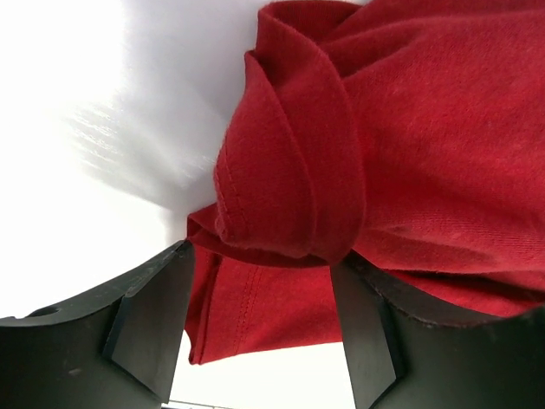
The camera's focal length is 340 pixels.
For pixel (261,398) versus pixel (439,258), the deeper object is pixel (261,398).
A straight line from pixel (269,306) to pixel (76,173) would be 119 millimetres long.
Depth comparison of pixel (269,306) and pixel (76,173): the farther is pixel (269,306).
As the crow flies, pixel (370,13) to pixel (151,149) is 95 millimetres.
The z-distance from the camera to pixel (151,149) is 139 millimetres.
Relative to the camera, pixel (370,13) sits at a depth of 109 millimetres.
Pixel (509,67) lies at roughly 89 millimetres from the camera.
